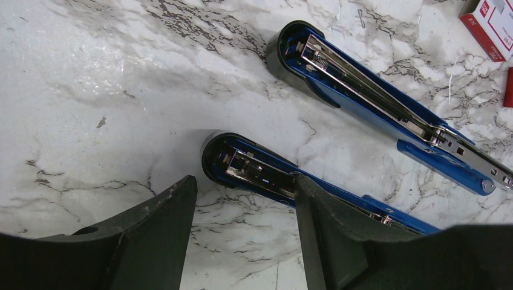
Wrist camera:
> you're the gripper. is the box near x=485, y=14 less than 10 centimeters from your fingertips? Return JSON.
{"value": false}
